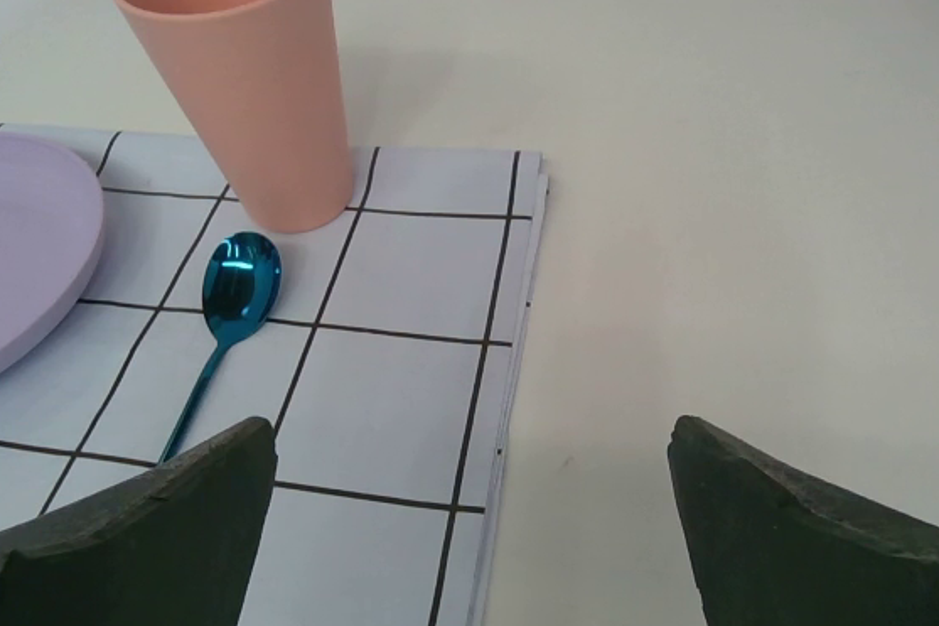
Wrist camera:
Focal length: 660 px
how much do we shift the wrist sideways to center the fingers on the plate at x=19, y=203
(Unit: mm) 259 mm to the left, approximately.
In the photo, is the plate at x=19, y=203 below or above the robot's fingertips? The plate at x=19, y=203 appears above the robot's fingertips in the photo.
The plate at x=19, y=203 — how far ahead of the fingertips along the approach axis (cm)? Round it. About 22 cm, forward only.
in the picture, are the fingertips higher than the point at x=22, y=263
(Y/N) N.
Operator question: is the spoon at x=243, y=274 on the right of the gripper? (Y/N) N
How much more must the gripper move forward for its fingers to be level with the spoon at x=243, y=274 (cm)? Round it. 14 cm in the pointing direction.
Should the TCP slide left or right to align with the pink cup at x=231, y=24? Looks like left.
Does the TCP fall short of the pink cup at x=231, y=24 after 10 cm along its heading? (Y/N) Y
